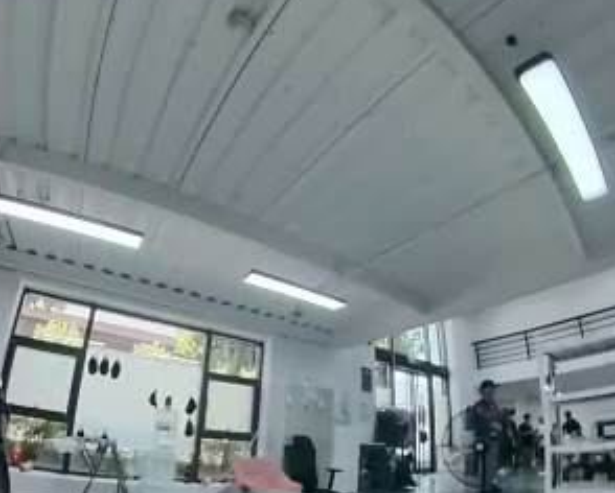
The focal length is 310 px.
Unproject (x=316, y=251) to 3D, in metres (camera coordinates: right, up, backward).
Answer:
(0.090, -0.046, -3.074)

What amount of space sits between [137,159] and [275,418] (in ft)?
11.105

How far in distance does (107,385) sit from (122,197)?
8.064 feet

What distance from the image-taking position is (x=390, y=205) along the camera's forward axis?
8.464ft

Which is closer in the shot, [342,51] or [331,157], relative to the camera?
[342,51]

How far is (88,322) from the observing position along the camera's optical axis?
3262mm

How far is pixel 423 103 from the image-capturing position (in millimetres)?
1836

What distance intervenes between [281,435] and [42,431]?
115.48 inches

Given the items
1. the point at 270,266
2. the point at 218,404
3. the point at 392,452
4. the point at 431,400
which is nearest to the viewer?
the point at 270,266

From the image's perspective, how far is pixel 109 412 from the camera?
2917 mm

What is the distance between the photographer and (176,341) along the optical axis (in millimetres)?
3829

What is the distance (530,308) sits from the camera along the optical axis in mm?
4671

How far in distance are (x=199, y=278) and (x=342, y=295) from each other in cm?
175.5

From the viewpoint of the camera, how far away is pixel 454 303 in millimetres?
3731

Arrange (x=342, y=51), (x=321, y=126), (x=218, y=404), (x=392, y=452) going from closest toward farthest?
(x=342, y=51) < (x=321, y=126) < (x=218, y=404) < (x=392, y=452)

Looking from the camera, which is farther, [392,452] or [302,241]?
[392,452]

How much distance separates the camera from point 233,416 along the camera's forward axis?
3.791 m

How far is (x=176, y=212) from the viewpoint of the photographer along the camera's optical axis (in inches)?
91.41

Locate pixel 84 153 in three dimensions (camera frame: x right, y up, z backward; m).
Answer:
(-1.518, 0.747, -1.960)

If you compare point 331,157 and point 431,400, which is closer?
point 331,157

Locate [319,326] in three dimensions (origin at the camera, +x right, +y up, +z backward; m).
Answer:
(0.201, -1.259, -4.943)

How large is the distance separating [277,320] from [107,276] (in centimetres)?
244.7

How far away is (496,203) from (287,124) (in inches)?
67.90
